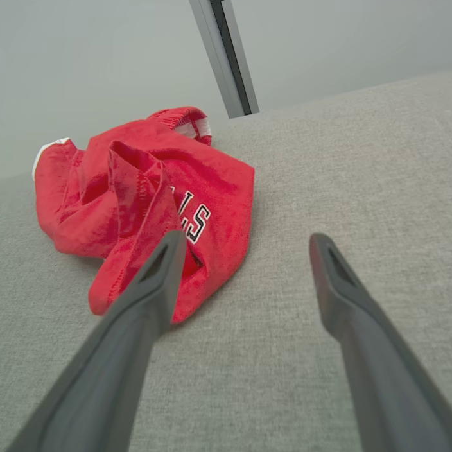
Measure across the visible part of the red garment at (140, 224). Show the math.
Actual span ≈ 13.3 cm
Opposite edges: (57, 249), (252, 192)
Span in pixels = √((252 - 57)² + (249 - 192)²) = 203 px
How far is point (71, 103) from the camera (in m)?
0.70
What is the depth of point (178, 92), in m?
0.67
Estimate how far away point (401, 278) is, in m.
0.16
